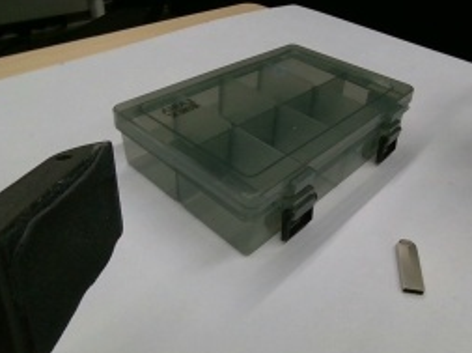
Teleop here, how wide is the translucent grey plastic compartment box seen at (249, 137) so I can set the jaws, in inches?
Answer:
8.1 inches
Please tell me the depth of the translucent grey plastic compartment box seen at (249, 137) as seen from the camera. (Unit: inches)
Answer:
10.6 inches
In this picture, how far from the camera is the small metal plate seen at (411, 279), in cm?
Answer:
23.6 centimetres
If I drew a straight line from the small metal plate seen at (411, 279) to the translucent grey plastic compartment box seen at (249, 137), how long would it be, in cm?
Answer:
13.3 centimetres
